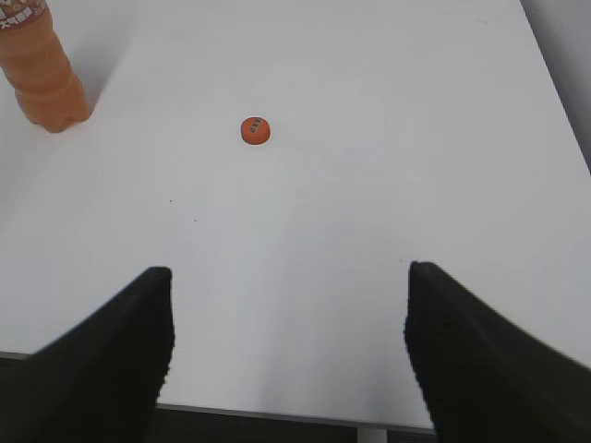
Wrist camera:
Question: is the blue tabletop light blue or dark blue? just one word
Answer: white

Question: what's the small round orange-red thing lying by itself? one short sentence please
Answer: it looks like a plastic bottle cap.

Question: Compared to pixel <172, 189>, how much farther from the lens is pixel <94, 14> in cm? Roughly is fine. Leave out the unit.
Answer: 17

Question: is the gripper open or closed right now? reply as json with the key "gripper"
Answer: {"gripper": "open"}

